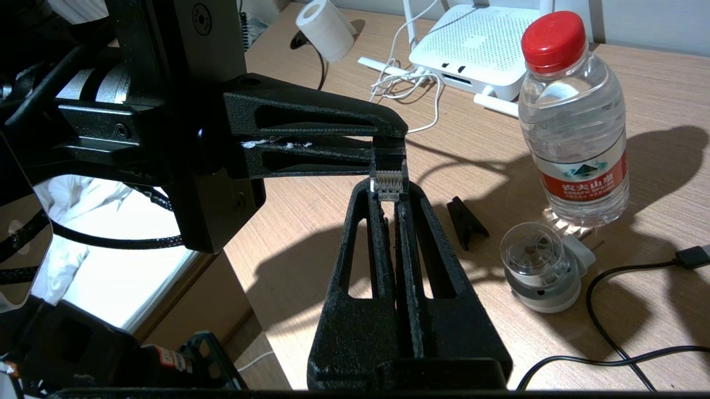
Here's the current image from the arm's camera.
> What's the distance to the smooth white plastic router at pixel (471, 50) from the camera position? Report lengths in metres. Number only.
0.488
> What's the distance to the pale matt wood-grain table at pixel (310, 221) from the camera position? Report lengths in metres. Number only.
0.542
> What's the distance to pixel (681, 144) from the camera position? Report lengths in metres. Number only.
0.322
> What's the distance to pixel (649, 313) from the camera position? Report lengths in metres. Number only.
0.278
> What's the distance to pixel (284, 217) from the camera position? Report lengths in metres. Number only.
0.585
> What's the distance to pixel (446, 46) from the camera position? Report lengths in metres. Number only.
0.521
